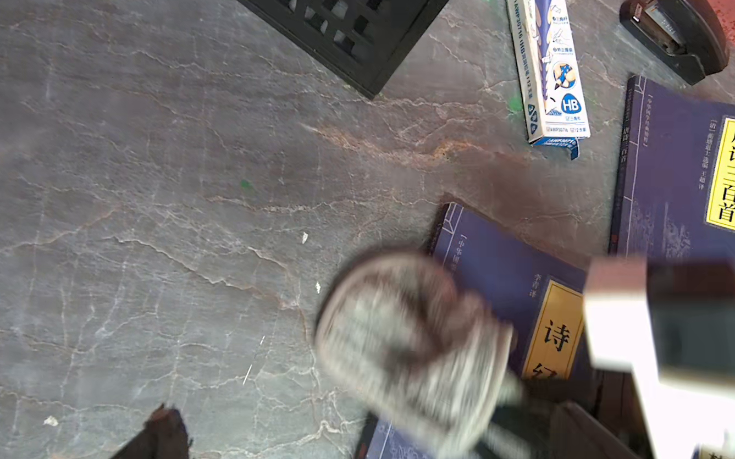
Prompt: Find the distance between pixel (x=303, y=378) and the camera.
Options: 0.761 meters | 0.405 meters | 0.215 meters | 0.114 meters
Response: 0.215 meters

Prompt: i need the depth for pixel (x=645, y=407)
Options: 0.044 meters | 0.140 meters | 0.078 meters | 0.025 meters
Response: 0.140 meters

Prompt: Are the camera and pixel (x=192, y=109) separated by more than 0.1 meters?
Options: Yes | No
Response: Yes

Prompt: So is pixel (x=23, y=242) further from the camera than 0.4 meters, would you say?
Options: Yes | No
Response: No

